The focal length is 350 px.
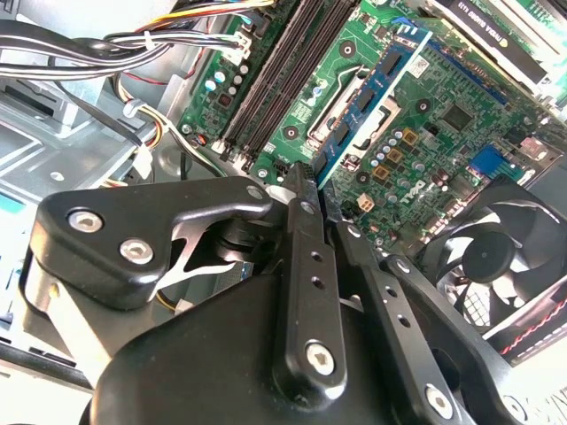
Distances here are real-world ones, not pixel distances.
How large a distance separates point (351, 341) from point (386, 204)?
253 millimetres

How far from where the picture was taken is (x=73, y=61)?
18.9cm

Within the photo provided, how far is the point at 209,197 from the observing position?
0.338 ft

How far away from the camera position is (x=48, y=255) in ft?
0.230

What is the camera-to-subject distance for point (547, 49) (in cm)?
24.7

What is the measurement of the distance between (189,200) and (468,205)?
0.233m

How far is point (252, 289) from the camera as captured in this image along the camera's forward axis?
85mm

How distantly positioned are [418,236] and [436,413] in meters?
0.291

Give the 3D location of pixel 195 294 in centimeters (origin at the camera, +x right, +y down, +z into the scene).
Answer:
(-7.6, 7.4, 30.5)

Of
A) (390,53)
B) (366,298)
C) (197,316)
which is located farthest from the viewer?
(390,53)

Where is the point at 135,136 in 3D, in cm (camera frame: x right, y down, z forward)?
(-9.5, -4.7, 22.6)

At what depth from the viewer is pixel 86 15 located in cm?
25.5

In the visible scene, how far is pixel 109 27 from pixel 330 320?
0.282m

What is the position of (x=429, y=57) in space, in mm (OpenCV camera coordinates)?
(108, -112, 256)

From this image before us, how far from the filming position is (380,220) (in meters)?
0.327

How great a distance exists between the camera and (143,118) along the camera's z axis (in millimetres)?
267

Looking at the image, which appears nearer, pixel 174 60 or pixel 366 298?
pixel 366 298

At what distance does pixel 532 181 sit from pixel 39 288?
0.305 metres

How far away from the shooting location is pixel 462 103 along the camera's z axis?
272mm

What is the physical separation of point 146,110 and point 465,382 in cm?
25.2

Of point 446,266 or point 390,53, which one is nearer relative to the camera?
point 390,53

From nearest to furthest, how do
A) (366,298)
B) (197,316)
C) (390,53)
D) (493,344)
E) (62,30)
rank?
(197,316), (366,298), (390,53), (493,344), (62,30)
